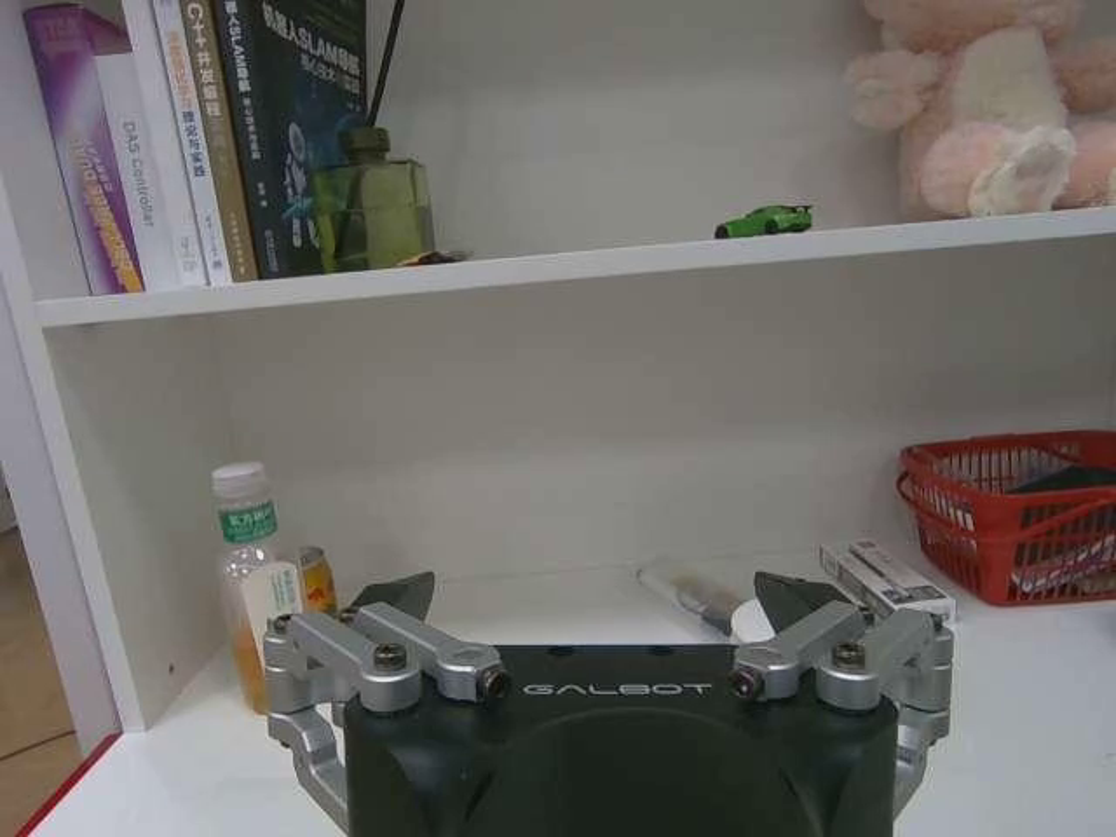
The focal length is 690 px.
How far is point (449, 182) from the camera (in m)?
0.686
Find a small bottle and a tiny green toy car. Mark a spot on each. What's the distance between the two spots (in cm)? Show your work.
Small bottle: pixel (262, 588), depth ≈ 53.9 cm
Tiny green toy car: pixel (773, 218), depth ≈ 53.4 cm
Offset in the image plane ≈ 49.5 cm
Depth offset = 53.9 − 53.4 = 0.5 cm
Total distance = √(offset in the image plane² + depth offset²) = √(49.5² + 0.5²) = 49.5 cm
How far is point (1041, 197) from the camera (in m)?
0.502
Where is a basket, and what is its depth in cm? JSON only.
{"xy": [1013, 548], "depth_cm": 59.5}
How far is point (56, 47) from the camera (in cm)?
49.0
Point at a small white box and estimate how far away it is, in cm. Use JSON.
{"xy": [862, 565], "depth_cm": 68.0}
